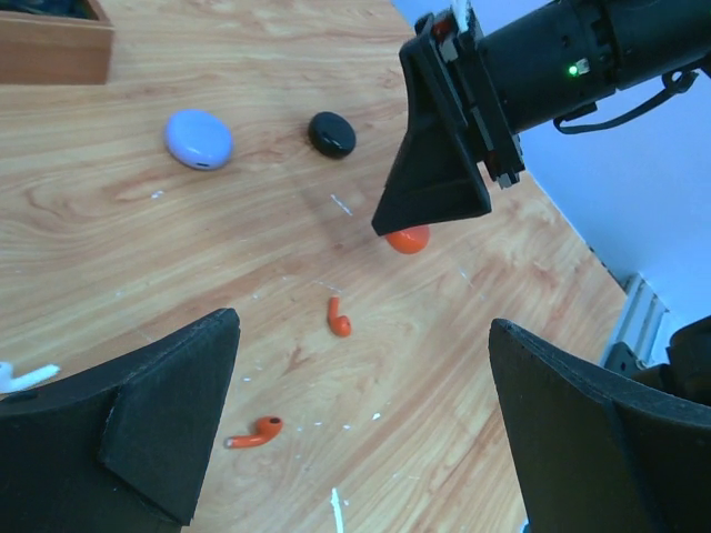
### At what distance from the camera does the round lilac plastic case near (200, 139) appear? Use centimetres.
The depth is 31.8 centimetres.

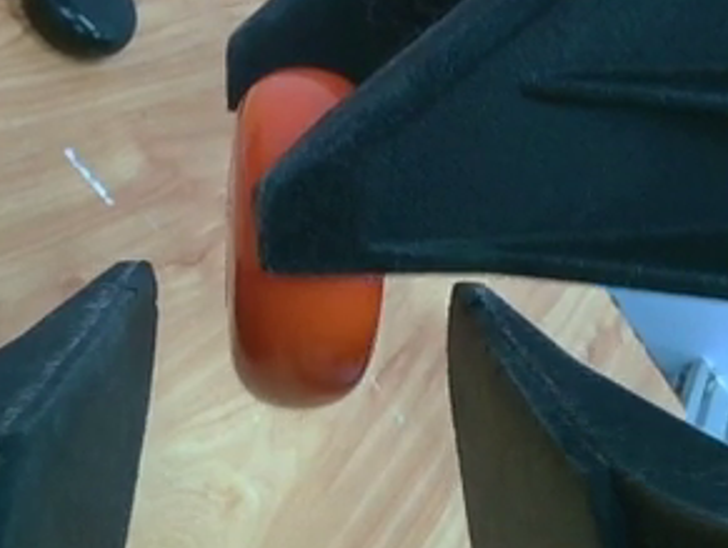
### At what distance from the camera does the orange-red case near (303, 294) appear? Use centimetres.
The depth is 12.3 centimetres.

